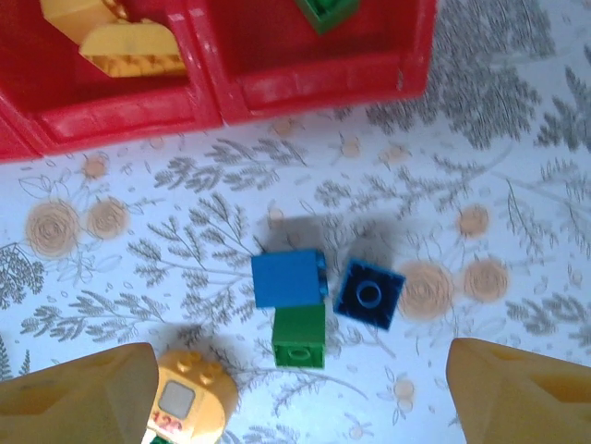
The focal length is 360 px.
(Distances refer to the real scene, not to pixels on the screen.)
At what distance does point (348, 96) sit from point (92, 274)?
0.691 ft

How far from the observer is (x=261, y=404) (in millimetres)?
240

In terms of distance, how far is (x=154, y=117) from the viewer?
8.44 inches

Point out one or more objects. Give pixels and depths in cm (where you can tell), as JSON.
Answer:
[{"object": "dark blue brick", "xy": [368, 294], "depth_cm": 20.2}, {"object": "tray", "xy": [305, 78], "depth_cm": 20.2}, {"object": "green brick", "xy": [324, 11]}, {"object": "rounded orange brick", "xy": [190, 399], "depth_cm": 21.2}]

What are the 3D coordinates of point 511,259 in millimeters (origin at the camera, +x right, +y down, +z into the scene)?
(138, 24, 231)

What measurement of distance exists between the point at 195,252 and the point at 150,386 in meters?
0.162

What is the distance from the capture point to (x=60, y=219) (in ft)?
0.840

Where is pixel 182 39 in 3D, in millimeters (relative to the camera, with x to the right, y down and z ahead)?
(-58, -91, 179)

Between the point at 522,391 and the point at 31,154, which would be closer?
the point at 522,391

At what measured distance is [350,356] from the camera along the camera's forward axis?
237 millimetres

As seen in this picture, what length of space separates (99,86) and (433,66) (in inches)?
9.10

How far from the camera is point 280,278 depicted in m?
0.211

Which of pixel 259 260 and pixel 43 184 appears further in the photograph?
pixel 43 184

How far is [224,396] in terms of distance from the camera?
0.221 metres

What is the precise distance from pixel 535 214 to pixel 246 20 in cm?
23.2

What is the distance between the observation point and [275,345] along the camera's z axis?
0.709 feet

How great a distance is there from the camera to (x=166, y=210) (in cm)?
25.0
